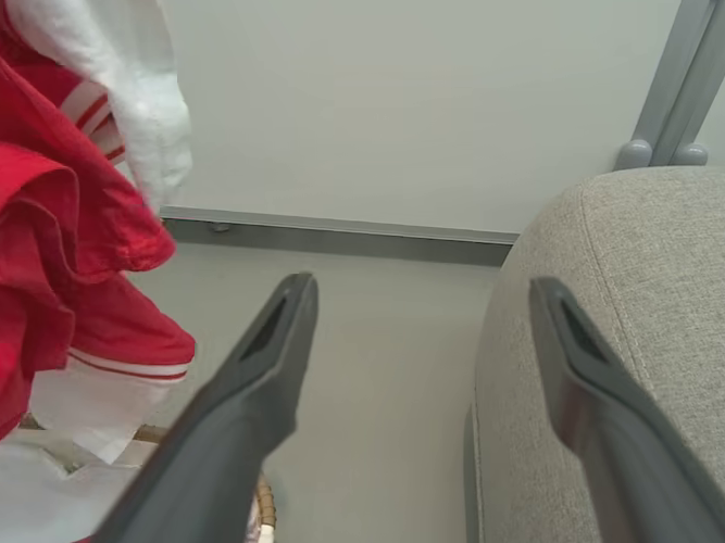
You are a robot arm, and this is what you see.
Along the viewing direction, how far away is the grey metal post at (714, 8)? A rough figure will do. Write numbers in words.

fifty-two centimetres

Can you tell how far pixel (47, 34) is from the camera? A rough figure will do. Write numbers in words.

twenty-one centimetres

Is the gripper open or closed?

The gripper is open.

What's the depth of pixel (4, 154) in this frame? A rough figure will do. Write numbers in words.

twenty centimetres

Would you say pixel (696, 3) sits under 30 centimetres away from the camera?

no

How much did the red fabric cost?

I can't tell the price of the red fabric from a photo.

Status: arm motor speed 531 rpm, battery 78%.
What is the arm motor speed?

The arm motor speed is 531 rpm.

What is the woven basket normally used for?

Holding or carrying things

